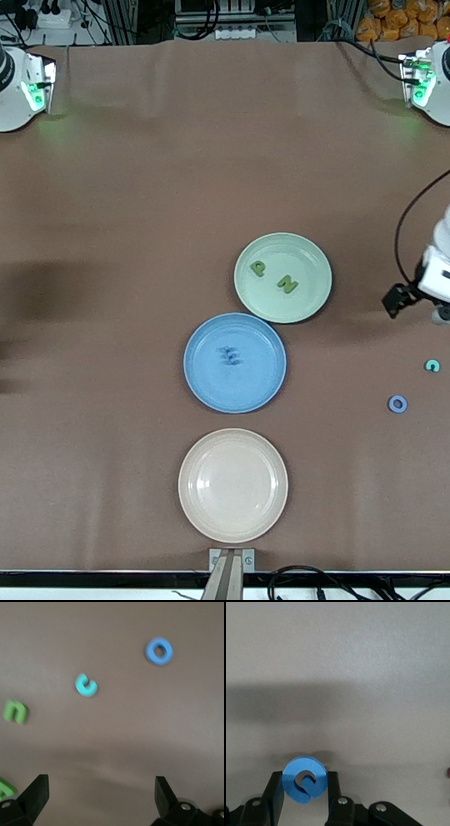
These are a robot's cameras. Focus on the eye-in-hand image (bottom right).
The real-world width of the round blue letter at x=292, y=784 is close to 1.2 in.
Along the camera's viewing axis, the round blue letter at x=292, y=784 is 5.9 in out.
